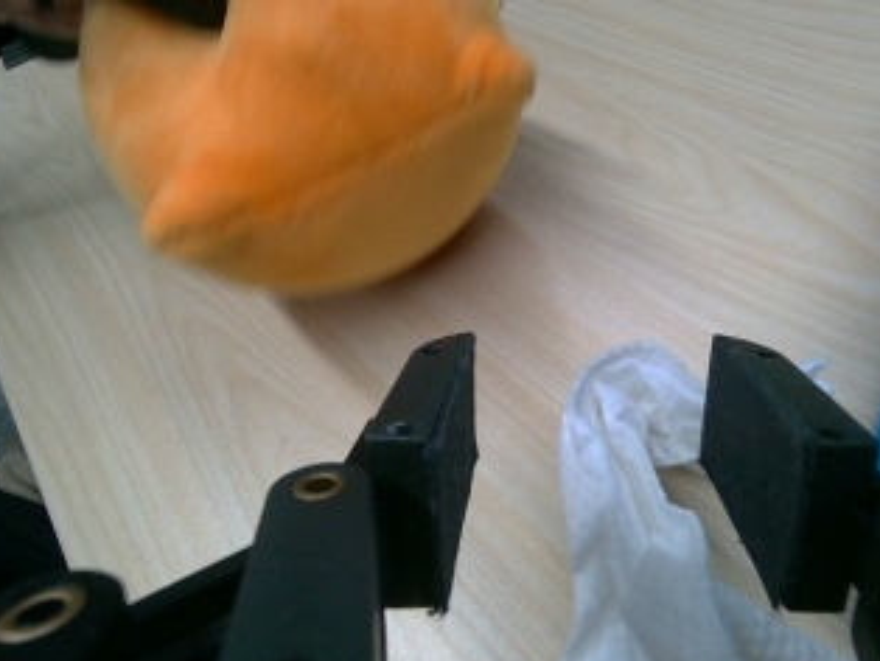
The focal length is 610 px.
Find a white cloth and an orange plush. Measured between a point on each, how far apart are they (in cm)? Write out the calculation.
White cloth: pixel (662, 620), depth ≈ 11.8 cm
Orange plush: pixel (304, 133), depth ≈ 15.4 cm
Gap in the image plane ≈ 13.5 cm
Depth gap = 15.4 − 11.8 = 3.6 cm
Total distance = √(gap in the image plane² + depth gap²) = √(13.5² + 3.6²) = 14.0 cm
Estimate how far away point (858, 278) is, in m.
0.188
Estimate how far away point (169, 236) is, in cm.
15.5
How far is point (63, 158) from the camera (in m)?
0.343
